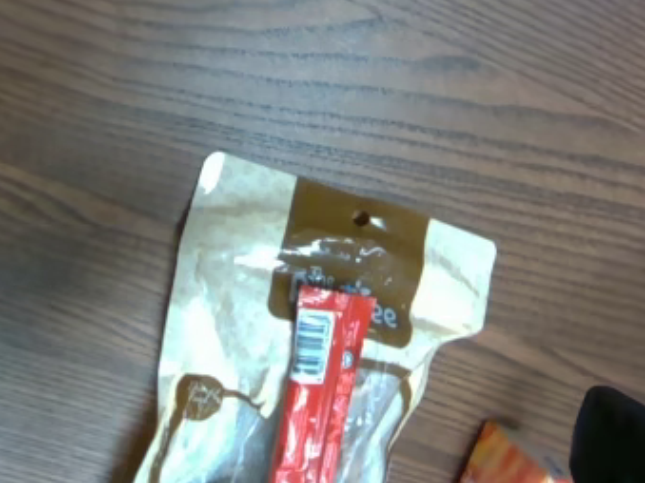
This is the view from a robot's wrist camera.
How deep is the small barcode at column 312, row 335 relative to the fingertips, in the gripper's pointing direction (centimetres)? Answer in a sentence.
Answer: Counting only the direction the gripper points, the small barcode at column 312, row 335 is ahead of the jaw tips by 14.1 cm.
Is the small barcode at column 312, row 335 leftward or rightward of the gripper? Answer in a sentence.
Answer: To grasp the small barcode at column 312, row 335, the jaws have to slide right.
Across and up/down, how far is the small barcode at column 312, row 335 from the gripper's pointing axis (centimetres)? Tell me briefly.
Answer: Shift 3.3 cm right and 9.5 cm down.
